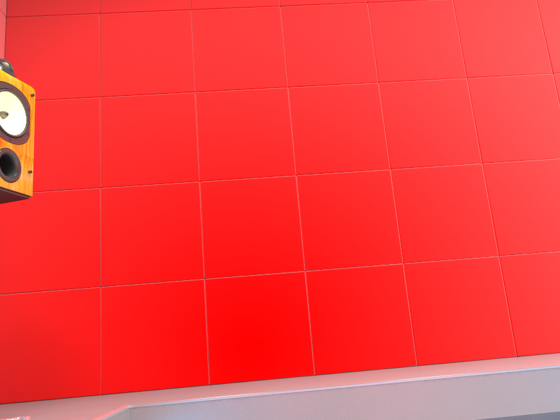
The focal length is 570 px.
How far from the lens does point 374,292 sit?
2.85 m

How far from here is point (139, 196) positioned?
2.90m

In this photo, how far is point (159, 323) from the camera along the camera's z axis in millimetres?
2761

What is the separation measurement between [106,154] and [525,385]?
2180 millimetres

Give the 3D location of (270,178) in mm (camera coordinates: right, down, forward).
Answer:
(-50, -166, 2960)

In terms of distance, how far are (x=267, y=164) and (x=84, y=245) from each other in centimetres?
100

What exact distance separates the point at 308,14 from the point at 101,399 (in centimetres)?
224

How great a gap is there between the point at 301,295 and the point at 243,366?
433 millimetres

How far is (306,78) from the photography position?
10.2 ft

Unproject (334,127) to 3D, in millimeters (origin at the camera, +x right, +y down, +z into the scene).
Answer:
(293, -439, 3043)

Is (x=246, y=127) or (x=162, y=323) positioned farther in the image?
(x=246, y=127)

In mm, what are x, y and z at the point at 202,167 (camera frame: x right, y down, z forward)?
(-403, -222, 2954)

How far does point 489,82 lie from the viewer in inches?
124

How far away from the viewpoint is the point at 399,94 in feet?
10.2

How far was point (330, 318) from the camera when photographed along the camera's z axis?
281 cm

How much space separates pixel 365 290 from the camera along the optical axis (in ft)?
9.34

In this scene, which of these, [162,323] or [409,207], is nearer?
[162,323]

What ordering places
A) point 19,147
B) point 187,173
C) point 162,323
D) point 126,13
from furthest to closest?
point 126,13
point 187,173
point 162,323
point 19,147

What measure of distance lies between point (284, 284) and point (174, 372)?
0.66 meters

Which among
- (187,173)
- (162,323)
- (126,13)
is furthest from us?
(126,13)

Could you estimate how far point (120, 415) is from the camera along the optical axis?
5.81 ft

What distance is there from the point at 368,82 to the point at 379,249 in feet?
3.05
